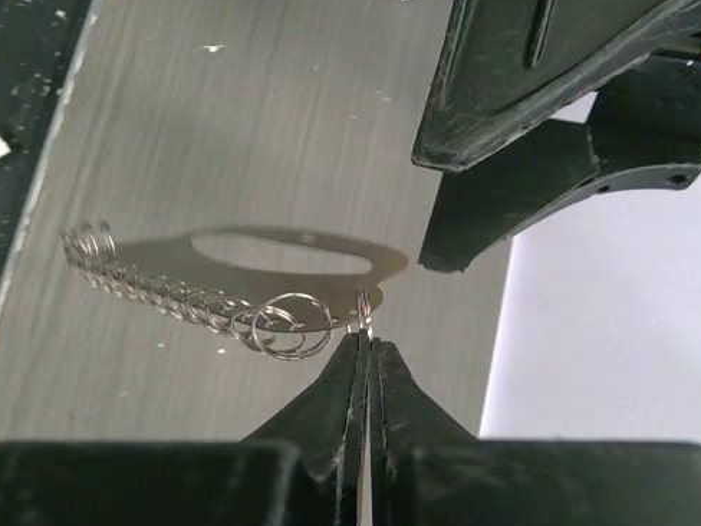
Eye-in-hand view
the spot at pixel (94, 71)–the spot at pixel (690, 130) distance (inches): 16
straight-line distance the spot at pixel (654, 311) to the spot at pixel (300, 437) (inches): 33
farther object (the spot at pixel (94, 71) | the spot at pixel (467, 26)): spot at pixel (94, 71)
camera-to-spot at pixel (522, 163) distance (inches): 9
